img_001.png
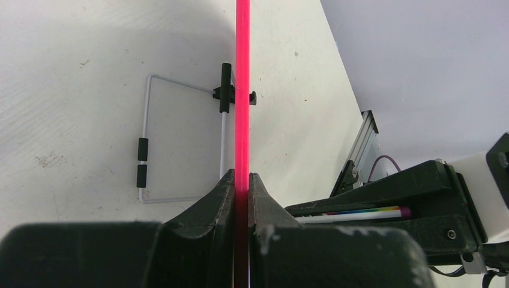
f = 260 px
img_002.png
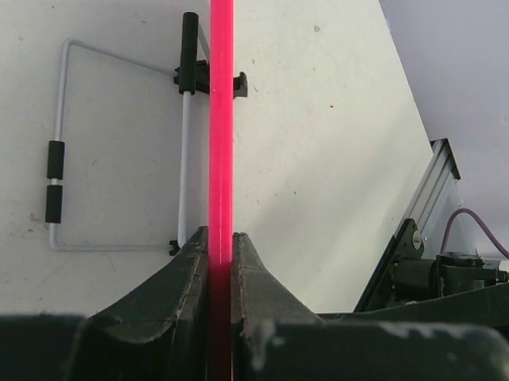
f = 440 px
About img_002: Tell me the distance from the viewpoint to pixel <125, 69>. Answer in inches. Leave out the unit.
13.5

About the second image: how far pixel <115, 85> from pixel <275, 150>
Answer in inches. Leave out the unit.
7.6

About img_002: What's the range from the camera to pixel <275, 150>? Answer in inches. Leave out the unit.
18.6

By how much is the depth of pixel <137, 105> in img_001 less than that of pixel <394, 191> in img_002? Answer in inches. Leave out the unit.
14.6

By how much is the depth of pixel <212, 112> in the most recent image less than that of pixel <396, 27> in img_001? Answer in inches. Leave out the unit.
19.8

